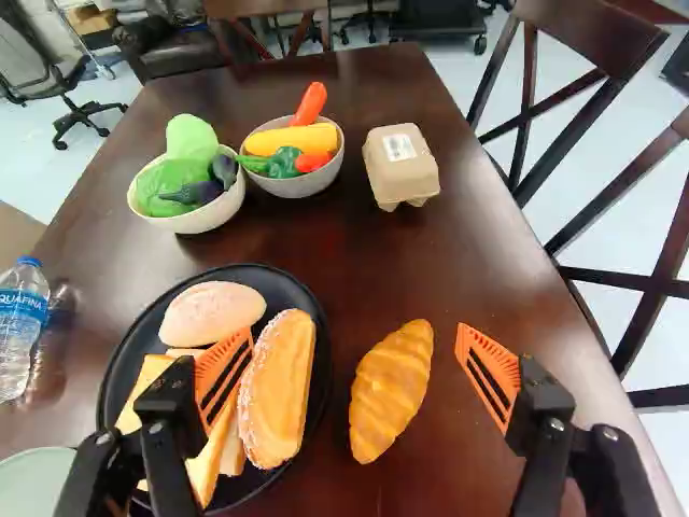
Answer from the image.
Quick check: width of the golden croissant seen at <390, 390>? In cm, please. 6.5
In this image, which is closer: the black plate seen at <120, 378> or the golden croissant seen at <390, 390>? golden croissant
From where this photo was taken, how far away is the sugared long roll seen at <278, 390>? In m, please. 0.223
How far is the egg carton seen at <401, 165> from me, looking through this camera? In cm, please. 35.6
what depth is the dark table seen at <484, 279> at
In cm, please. 32.8
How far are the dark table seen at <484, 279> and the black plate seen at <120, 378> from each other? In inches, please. 17.6
